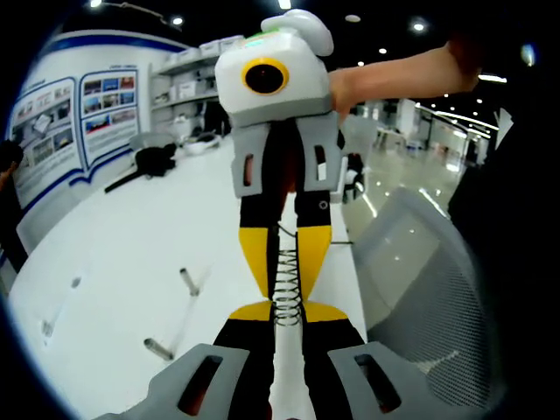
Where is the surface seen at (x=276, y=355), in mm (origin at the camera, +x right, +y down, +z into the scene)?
(-8, 180, 186)

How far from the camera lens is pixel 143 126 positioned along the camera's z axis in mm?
1816

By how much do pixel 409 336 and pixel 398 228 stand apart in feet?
0.61

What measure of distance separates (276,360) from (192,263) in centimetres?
22.9

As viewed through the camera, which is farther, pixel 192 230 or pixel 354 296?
pixel 192 230

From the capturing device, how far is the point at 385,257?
29.3 centimetres

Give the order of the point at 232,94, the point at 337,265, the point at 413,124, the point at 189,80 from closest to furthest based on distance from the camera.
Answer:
the point at 232,94 → the point at 337,265 → the point at 189,80 → the point at 413,124

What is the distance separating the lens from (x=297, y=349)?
194 millimetres

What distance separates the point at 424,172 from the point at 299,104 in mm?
4957

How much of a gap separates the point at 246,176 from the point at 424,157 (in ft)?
20.91

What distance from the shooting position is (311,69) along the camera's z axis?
3.27 inches

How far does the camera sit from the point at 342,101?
0.550 feet

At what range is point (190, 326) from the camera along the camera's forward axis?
207mm

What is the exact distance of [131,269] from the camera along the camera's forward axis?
0.27 metres

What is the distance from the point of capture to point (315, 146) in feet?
0.39

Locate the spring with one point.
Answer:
(288, 280)

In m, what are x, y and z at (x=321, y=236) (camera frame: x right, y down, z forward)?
(0.022, 0.013, 0.105)

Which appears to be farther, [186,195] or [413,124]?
[413,124]
